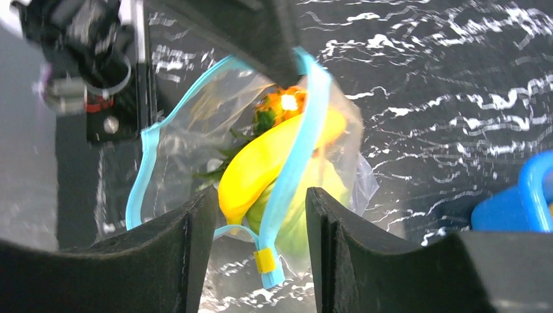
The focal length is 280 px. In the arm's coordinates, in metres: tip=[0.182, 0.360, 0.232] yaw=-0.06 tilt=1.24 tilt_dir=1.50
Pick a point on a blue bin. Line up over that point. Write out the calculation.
Blue bin: pixel (515, 211)
Going straight down, the gripper lands at: (262, 235)
Error right in the picture ≈ 0.254 m
Error up in the picture ≈ 0.010 m
Picture right, in the arm's axes = (cos(yaw), sin(yaw)) = (cos(-0.06), sin(-0.06)) = (0.998, -0.060)
Picture up, in the arm's axes = (-sin(yaw), cos(yaw)) = (0.060, 0.998)
Move = error right * picture right + error up * picture up = 0.254 * (0.998, -0.060) + 0.010 * (0.060, 0.998) = (0.254, -0.005) m
Target = tip + move = (0.182, 0.360) + (0.254, -0.005) = (0.436, 0.355) m
Distance to move = sqrt(0.254^2 + (-0.005)^2) = 0.254 m
Already lined up (within 0.02 m)? 0.254 >= 0.02, so no
